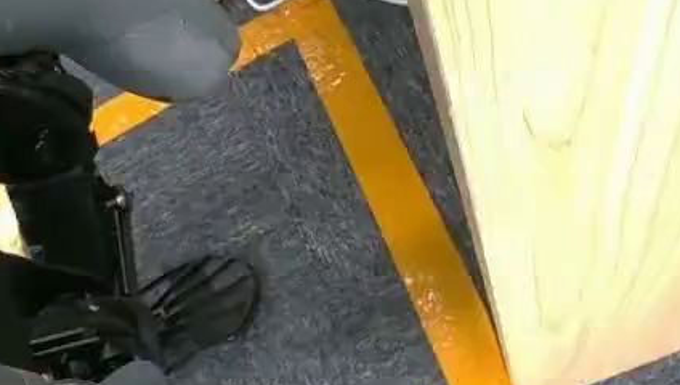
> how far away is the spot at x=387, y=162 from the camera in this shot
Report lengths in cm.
83.9 centimeters
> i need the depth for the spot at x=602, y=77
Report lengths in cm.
19.5 centimeters
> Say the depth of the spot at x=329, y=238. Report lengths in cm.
81.0 centimeters
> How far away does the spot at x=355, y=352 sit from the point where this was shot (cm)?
74.5 centimeters
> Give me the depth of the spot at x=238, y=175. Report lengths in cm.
87.1 centimeters
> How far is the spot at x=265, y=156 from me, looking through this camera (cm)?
87.6 centimeters
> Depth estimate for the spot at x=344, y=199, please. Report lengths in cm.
82.9 centimeters
